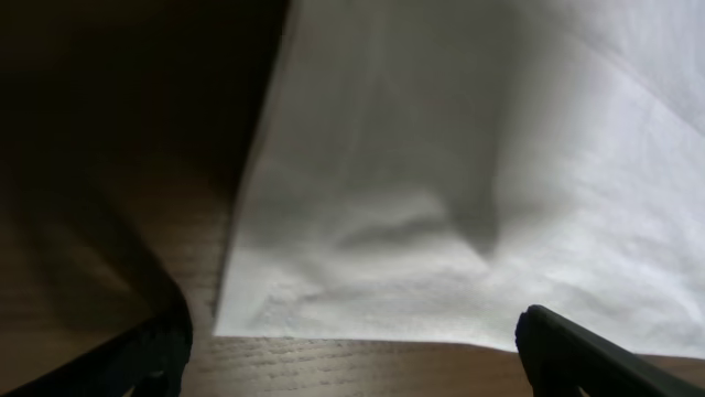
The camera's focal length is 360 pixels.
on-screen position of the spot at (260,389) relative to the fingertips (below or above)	Below.
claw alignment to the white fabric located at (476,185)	Right by 36 millimeters, up by 31 millimeters.
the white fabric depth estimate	102 millimeters.
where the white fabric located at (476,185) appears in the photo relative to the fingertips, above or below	Above.
